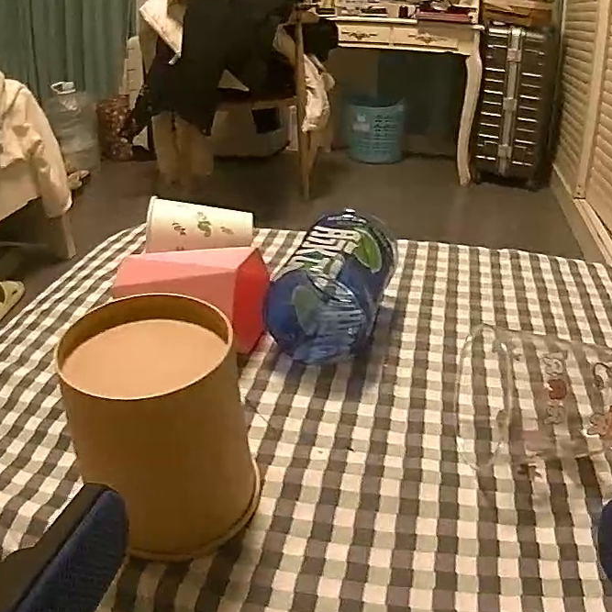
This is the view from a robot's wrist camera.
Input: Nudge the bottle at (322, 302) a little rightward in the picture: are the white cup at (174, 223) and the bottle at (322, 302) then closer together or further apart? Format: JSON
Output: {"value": "further apart"}
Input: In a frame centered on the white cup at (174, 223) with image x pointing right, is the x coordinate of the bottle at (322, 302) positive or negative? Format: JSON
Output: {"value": "positive"}
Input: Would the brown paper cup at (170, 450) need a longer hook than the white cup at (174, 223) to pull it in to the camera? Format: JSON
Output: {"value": "no"}
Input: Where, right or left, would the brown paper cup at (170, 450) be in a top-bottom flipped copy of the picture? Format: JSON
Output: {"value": "left"}
